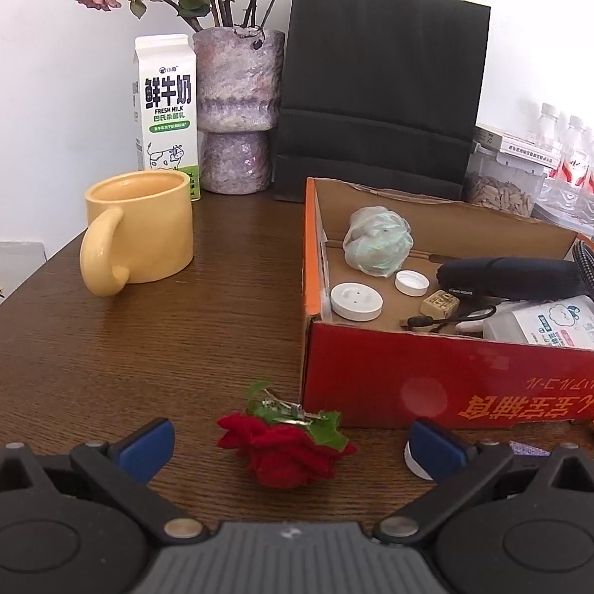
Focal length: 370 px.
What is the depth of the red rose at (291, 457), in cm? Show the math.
True size ≈ 4.7 cm
Endpoints: (218, 440), (332, 468)
Size in pixels = √((332 − 218)² + (468 − 440)²) = 117 px
Distance = focal length × true size / size in pixels = 370 × 4.7 / 117 = 14.9 cm
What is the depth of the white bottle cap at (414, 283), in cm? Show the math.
True size ≈ 3.0 cm
Endpoints: (395, 277), (428, 288)
Size in pixels = √((428 − 395)² + (288 − 277)²) = 35 px
Distance = focal length × true size / size in pixels = 370 × 3.0 / 35 = 31.7 cm
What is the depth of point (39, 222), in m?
0.662
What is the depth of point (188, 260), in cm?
32.1
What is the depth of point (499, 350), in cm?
14.8
